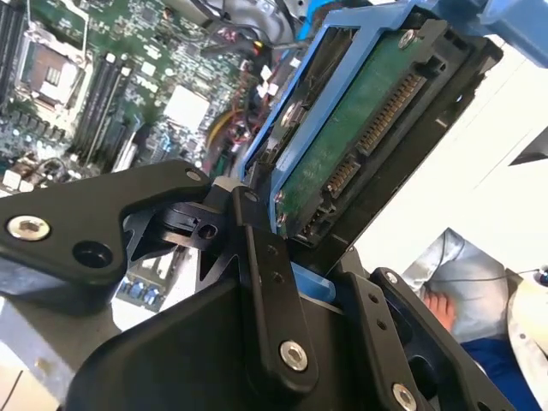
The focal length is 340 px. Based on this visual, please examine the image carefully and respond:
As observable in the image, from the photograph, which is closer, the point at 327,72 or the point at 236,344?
the point at 236,344

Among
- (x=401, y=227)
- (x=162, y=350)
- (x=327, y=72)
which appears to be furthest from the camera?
(x=401, y=227)

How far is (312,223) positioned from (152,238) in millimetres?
50

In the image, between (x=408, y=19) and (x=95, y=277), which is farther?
(x=408, y=19)

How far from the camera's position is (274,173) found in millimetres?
139

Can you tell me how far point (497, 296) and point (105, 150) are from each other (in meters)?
1.071

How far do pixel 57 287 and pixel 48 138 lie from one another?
1.625 feet

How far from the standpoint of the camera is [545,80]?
466mm

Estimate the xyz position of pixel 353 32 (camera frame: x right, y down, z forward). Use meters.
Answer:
(0.031, -0.067, 0.131)

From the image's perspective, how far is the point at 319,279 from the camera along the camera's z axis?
0.109 metres

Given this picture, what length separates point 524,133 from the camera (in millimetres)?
506

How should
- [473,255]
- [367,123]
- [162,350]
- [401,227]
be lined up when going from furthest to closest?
[473,255] > [401,227] > [367,123] > [162,350]

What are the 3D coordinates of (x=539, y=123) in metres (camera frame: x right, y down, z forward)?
(0.396, -0.119, 0.497)

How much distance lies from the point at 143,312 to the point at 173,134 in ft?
0.769

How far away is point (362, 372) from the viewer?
0.077 m

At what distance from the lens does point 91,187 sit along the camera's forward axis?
0.272 ft

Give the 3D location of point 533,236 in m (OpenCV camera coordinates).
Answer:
(0.553, 0.070, 0.711)

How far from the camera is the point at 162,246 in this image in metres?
0.105

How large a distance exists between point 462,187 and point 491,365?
691 mm

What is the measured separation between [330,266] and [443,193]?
1.714 feet

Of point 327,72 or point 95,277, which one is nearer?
point 95,277

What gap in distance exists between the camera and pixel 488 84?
468 mm

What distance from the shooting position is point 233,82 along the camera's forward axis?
43.6cm
